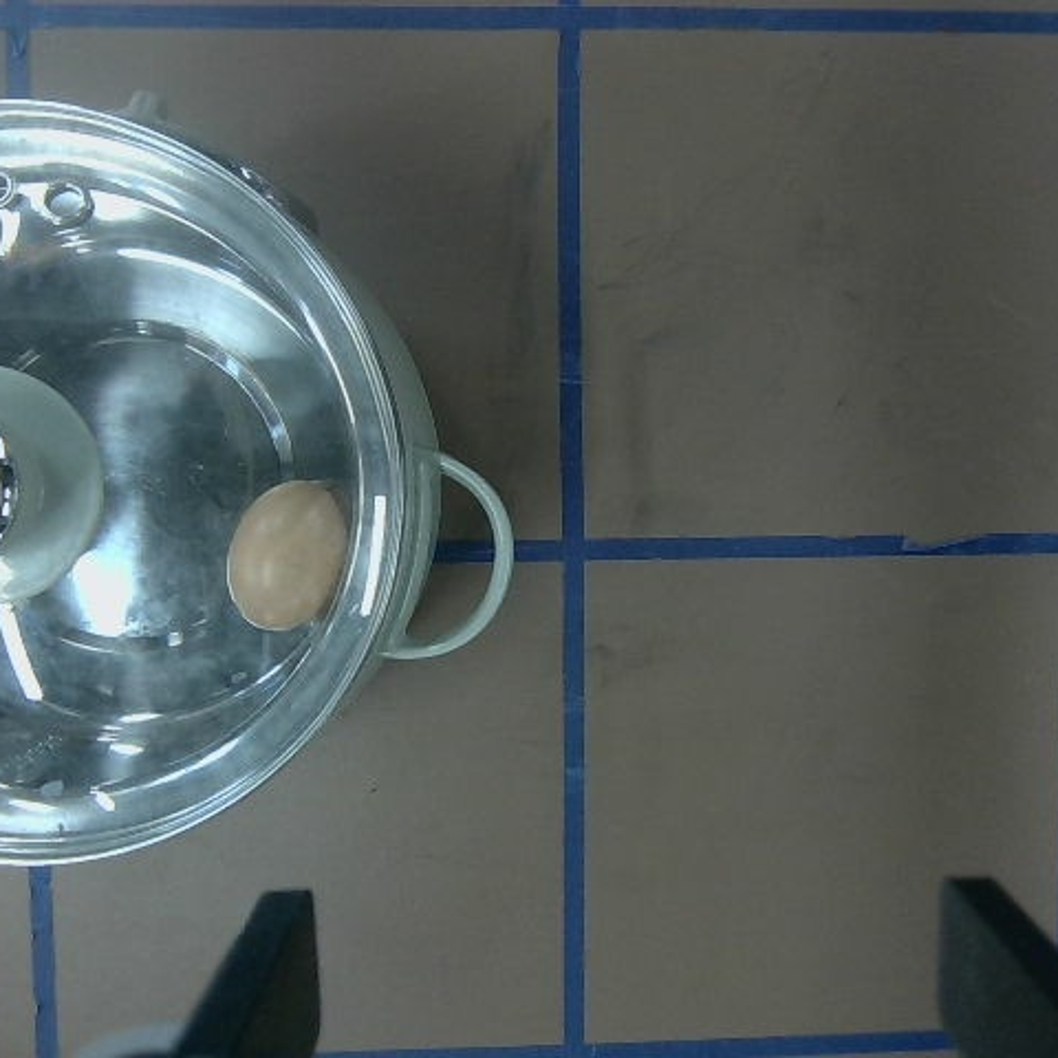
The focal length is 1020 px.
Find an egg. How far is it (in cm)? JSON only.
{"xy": [289, 538], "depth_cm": 37.0}
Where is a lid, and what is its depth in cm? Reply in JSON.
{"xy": [93, 347], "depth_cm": 36.9}
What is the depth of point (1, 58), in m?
0.443
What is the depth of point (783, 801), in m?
0.474
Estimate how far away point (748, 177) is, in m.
0.458
